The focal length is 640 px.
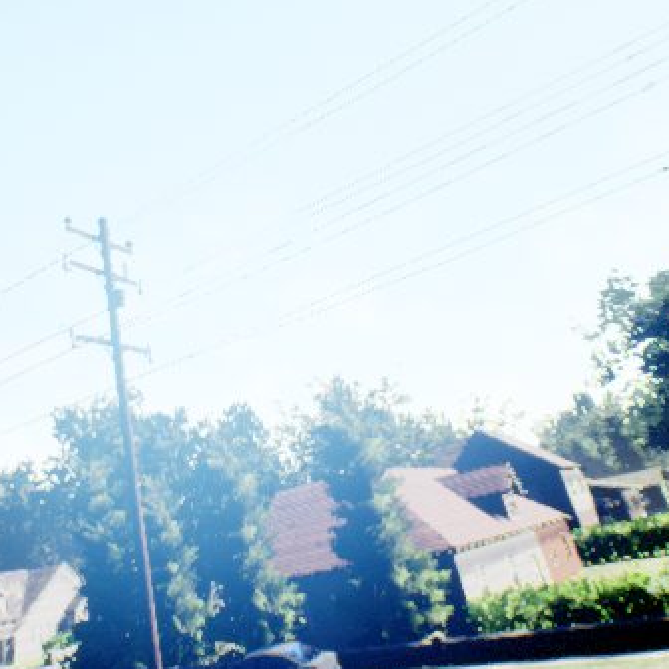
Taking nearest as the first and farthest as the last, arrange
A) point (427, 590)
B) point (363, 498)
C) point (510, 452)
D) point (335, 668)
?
point (335, 668) → point (427, 590) → point (363, 498) → point (510, 452)

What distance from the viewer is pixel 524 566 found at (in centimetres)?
3685

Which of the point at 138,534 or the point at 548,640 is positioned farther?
the point at 548,640

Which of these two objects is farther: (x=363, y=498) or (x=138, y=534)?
(x=363, y=498)

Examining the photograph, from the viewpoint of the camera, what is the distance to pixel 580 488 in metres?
61.9

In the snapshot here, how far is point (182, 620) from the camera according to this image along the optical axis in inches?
1170

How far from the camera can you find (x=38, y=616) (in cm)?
5907

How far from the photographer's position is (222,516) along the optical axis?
28.8 metres

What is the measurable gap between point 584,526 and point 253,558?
36276mm

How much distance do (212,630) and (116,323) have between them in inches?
802

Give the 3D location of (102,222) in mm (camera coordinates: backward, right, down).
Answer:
(-13735, -5394, -2578)

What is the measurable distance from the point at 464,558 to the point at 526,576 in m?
8.90

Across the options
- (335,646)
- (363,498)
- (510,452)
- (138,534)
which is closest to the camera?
(138,534)

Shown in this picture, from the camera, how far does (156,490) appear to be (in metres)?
32.4

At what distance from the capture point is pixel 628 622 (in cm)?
2170

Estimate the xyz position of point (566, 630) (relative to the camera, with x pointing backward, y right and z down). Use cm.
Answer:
(-2232, 673, 899)

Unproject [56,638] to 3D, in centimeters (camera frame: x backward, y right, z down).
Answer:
(-4992, -2262, 2428)

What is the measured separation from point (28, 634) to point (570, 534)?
156 feet

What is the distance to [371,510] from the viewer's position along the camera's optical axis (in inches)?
1065

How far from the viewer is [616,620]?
2195 centimetres

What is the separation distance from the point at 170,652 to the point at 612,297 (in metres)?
71.8

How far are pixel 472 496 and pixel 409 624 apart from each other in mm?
15476

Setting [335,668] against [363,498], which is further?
[363,498]
